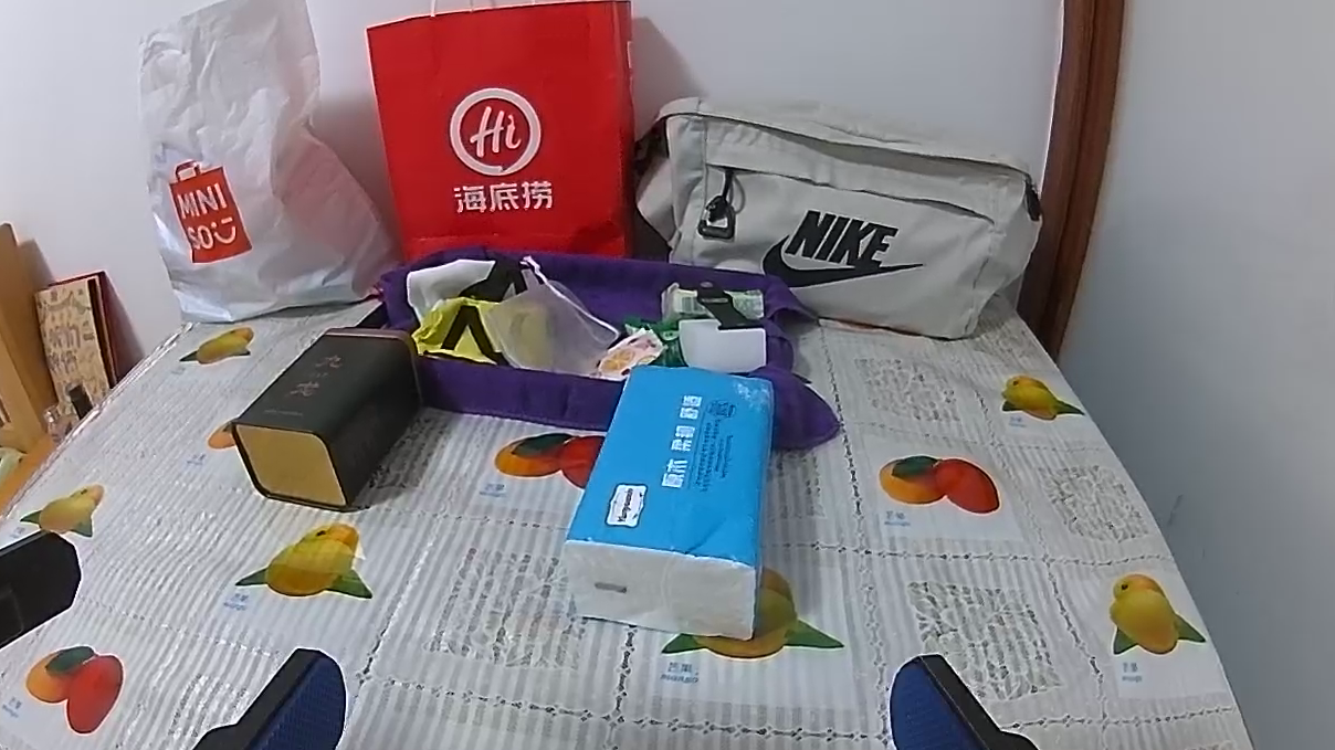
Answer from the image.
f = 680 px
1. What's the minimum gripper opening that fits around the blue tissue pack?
8.6 centimeters.
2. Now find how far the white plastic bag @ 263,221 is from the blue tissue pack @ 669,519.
48.5 centimeters.
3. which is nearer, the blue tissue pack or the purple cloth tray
The blue tissue pack.
